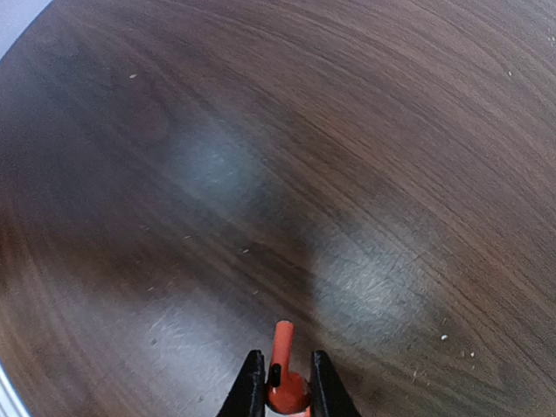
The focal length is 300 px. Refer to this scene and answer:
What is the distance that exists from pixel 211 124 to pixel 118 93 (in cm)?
9.8

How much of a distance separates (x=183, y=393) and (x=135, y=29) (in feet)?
0.99

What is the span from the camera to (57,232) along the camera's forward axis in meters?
0.18

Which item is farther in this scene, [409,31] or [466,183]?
[409,31]

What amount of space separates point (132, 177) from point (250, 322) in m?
0.12

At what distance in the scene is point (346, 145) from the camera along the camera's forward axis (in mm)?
164

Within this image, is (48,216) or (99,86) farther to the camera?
(99,86)

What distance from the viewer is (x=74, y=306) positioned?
0.17 meters

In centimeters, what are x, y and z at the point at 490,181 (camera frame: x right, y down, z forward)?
(12.7, -1.6, 14.5)

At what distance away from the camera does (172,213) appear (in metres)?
0.17

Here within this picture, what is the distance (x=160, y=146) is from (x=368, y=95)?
0.14 meters

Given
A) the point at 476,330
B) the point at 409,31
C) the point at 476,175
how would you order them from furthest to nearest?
the point at 409,31
the point at 476,175
the point at 476,330

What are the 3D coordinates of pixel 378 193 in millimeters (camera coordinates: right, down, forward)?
(55, -8, 154)

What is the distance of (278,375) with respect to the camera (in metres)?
0.08

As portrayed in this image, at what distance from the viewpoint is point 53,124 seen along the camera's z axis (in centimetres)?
21.3

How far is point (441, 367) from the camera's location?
126mm

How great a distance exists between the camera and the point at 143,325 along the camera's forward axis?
0.15 meters

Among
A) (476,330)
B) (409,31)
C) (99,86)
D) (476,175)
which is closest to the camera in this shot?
(476,330)

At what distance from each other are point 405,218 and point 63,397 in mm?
266

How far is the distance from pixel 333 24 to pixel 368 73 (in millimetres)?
55

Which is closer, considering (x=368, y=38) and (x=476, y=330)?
(x=476, y=330)

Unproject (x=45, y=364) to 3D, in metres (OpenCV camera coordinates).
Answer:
(-0.180, 0.120, 0.157)

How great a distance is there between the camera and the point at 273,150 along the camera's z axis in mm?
170
